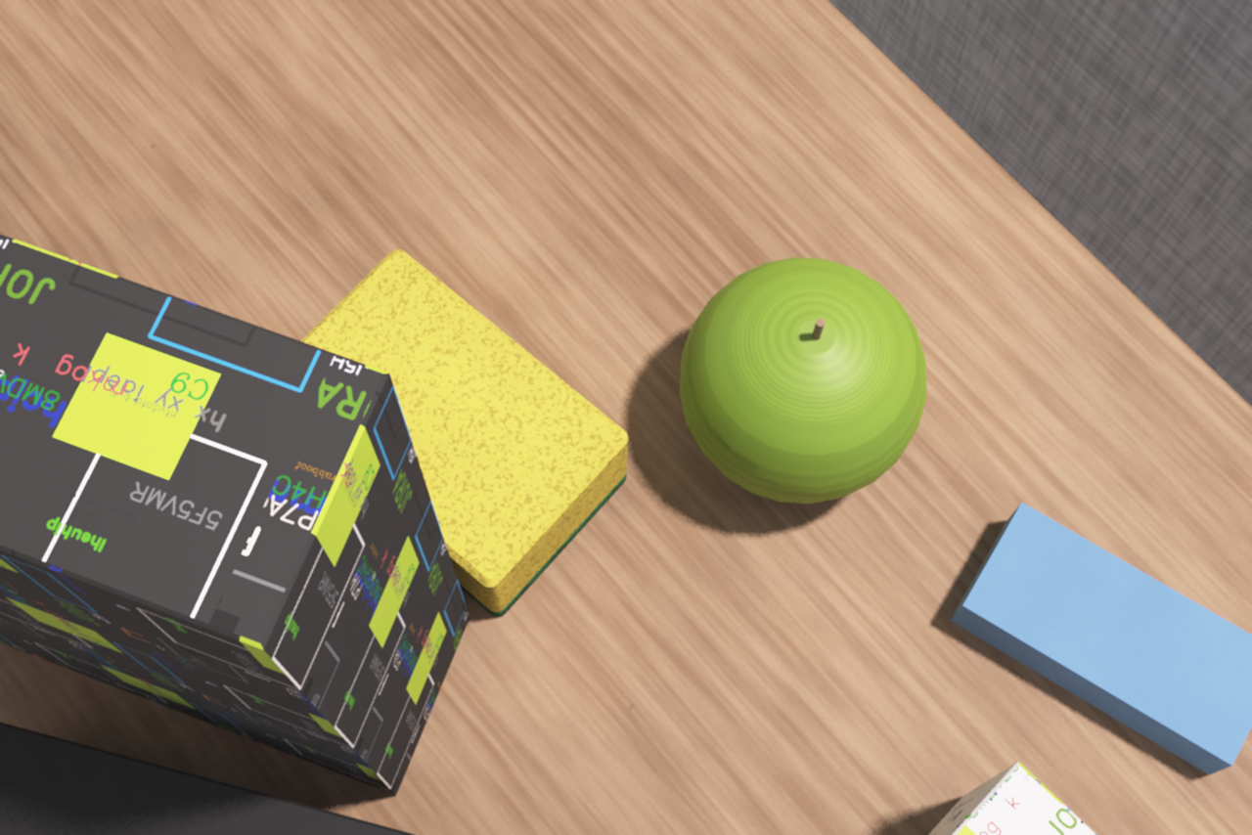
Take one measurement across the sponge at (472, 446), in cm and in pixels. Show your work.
Actual size ≈ 10.2 cm
Edge pixels: (327, 315), (573, 537)
Size in the image = √((573 - 327)² + (537 - 315)²) = 331 px
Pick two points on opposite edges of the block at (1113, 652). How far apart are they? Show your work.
Actual size ≈ 4.3 cm
Edge pixels: (1086, 700), (1156, 579)
Size in the image = √((1156 - 1086)² + (700 - 579)²) = 140 px
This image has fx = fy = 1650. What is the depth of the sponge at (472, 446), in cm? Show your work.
Depth = focal length · actual size / size in the image = 1650 · 10.2 / 331 = 50.8 cm
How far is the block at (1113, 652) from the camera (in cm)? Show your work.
Depth = focal length · actual size / size in the image = 1650 · 4.3 / 140 = 50.7 cm
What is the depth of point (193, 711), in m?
0.48
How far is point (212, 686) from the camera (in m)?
0.40
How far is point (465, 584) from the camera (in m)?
0.50
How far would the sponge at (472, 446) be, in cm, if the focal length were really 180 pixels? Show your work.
Depth = focal length · actual size / size in the image = 180 · 10.2 / 331 = 5.5 cm
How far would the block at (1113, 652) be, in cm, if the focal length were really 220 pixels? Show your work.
Depth = focal length · actual size / size in the image = 220 · 4.3 / 140 = 6.8 cm
